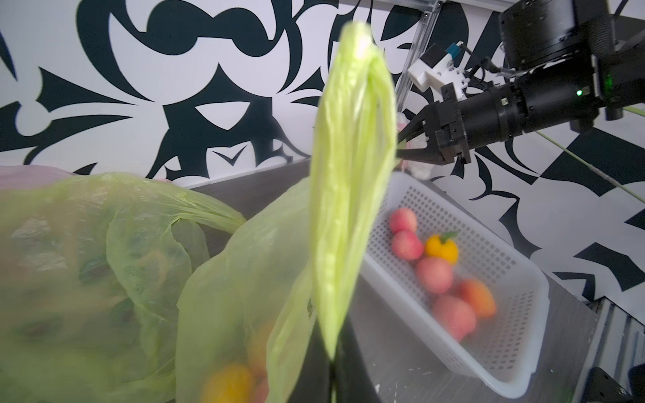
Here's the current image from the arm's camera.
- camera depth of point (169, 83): 44cm.
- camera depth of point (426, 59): 29cm.
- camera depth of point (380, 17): 62cm.
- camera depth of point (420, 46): 73cm.
